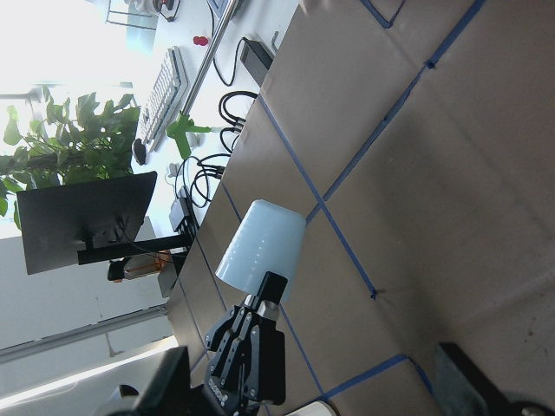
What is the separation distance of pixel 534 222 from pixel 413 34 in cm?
23.4

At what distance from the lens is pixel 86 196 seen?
3.265 feet

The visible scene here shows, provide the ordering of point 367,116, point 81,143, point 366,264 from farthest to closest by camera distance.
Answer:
point 81,143, point 366,264, point 367,116

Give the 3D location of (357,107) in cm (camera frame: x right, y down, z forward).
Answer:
(10.2, -13.0, 52.5)

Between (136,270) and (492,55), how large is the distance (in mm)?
1330

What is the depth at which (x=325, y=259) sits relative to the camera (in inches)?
24.69

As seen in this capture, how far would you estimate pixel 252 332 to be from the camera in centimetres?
35.9

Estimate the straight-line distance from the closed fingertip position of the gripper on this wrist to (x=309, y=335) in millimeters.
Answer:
564

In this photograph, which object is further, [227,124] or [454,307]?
[227,124]

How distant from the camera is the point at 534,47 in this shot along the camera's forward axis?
348mm

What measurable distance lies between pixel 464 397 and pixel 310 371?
635 millimetres

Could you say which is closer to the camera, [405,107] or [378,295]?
[405,107]

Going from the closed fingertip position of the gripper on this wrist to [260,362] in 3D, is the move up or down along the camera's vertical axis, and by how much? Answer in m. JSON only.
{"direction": "down", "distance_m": 0.071}

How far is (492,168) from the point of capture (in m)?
0.393

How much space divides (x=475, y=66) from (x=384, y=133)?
0.129 meters

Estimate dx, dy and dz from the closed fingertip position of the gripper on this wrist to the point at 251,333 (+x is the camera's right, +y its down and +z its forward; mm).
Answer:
(-37, 54, 201)

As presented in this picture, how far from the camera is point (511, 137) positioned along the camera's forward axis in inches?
14.74

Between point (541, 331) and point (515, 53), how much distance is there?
0.259m

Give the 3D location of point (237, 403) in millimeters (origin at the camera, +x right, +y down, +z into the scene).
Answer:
(-35, 161, 331)

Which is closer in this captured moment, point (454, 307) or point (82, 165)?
point (454, 307)

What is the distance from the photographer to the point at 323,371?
26.81 inches

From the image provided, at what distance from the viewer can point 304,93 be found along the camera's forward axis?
0.608 m

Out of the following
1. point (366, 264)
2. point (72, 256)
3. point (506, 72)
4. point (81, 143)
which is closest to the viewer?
point (506, 72)

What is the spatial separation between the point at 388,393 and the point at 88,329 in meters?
1.029

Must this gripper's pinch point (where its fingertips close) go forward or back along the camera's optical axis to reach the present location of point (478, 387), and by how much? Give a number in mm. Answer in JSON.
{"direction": "back", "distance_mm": 47}

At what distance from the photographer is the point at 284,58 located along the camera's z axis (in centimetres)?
63.6

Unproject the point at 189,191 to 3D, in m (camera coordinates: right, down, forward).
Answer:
(-0.276, -0.049, 1.239)
